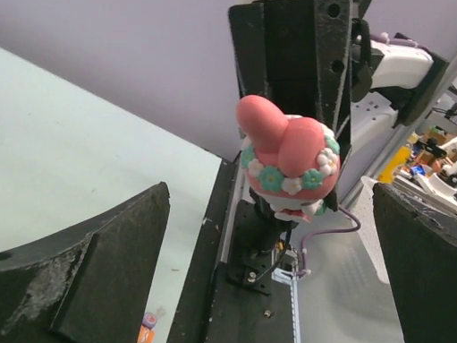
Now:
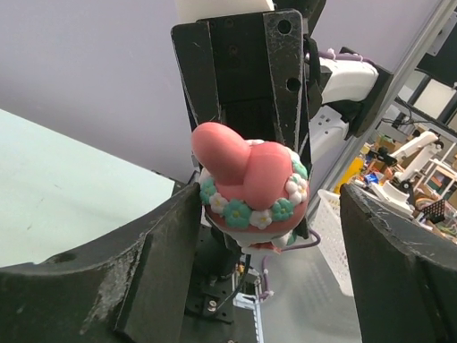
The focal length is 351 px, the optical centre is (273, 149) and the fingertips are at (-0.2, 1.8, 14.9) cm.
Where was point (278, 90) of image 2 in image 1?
[322, 72]
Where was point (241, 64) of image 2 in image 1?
[289, 44]
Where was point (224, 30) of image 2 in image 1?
[276, 11]
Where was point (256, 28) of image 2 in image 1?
[306, 11]
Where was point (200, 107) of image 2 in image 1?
[249, 82]
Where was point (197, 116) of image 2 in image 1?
[245, 91]
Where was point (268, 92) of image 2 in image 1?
[313, 73]
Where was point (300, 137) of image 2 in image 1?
[341, 117]
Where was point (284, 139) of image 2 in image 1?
[324, 117]
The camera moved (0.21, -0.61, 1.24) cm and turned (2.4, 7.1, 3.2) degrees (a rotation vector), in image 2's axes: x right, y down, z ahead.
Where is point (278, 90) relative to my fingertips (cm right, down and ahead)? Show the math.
Match in image 1: (322, 72)
Lens distortion: small
Without the rotation = (322, 72) rotated by (-2.4, -7.1, -3.2) degrees = (274, 87)
Parallax in x = 274 - 278 = -4 px, too small to triangulate
Depth ≈ 19.1 cm
Right of the camera = (x - centre x) * depth / focal length = (278 - 273) * 19.1 / 351 = 0.3 cm
Down from the camera = (y - centre y) * depth / focal length = (90 - 149) * 19.1 / 351 = -3.2 cm
Offset = (right, down, depth) - fingertips = (0.3, -3.2, 19.1) - (-0.2, 1.8, 14.9) = (0.5, -5.0, 4.2) cm
Between the fingers? no
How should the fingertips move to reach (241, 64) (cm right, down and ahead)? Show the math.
Match in image 1: (289, 44)
Lens distortion: small
Without the rotation = (289, 44) rotated by (-2.4, -7.1, -3.2) degrees = (240, 60)
Parallax in y = 60 - 64 = -4 px, too small to triangulate
Depth ≈ 19.6 cm
Right of the camera = (x - centre x) * depth / focal length = (241 - 273) * 19.6 / 351 = -1.8 cm
Down from the camera = (y - centre y) * depth / focal length = (64 - 149) * 19.6 / 351 = -4.7 cm
Offset = (right, down, depth) - fingertips = (-1.8, -4.7, 19.6) - (-0.2, 1.8, 14.9) = (-1.6, -6.5, 4.7) cm
Between the fingers? no
